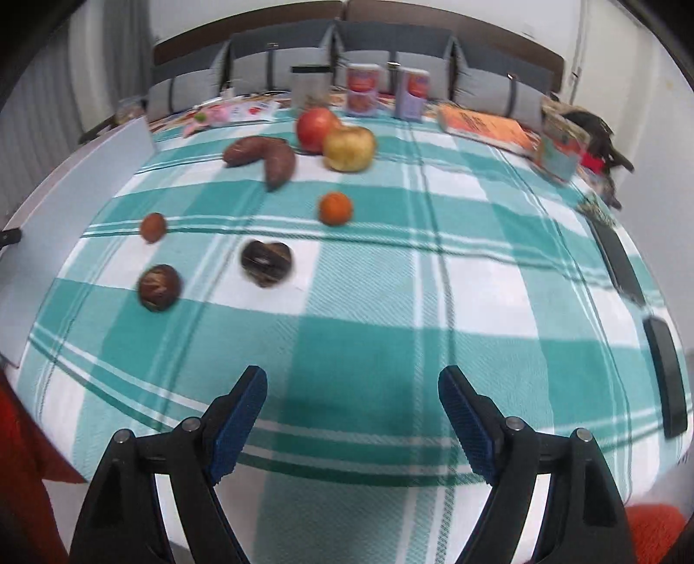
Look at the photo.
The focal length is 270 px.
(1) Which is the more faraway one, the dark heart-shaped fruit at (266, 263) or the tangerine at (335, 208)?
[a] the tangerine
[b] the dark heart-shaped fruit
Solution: [a]
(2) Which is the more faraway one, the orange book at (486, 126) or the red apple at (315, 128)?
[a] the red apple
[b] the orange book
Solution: [b]
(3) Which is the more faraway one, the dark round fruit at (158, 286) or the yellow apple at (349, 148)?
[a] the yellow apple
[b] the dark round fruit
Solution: [a]
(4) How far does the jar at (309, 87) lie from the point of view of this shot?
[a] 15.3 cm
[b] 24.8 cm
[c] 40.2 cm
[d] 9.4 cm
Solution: [c]
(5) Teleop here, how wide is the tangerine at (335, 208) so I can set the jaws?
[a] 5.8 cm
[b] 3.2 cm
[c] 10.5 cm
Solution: [b]
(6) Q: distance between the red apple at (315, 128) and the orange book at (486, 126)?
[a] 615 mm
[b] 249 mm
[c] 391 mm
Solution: [c]
